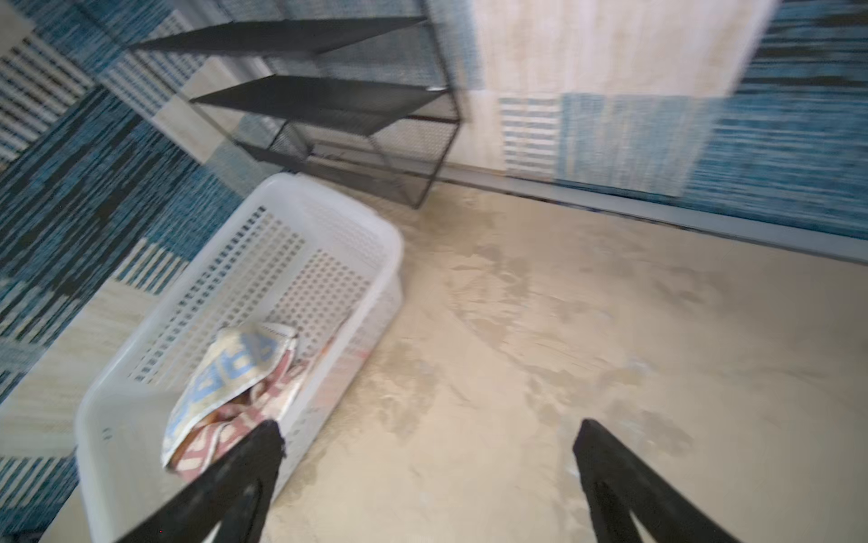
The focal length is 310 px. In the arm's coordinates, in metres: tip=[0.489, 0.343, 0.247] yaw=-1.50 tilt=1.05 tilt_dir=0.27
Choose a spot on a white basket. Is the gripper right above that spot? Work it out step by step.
White basket: pixel (390, 245)
Spot straight below the gripper: (507, 458)
Gap right in the image ≈ -0.076 m
Gap up in the image ≈ 0.163 m
Image right, in the arm's axes = (cos(yaw), sin(yaw)) = (cos(-1.50), sin(-1.50)) = (0.071, -0.997)
Image up, in the arm's axes = (-sin(yaw), cos(yaw)) = (0.997, 0.071)
Move = gap right × image right + gap up × image up = -0.076 × (0.071, -0.997) + 0.163 × (0.997, 0.071) = (0.157, 0.087) m
Target = tip + move = (0.489, 0.343) + (0.157, 0.087) = (0.646, 0.430) m
Length of the move = √(0.157² + 0.087²) = 0.179 m
Lined up (within 0.02 m)? 0.179 ≥ 0.02, so no
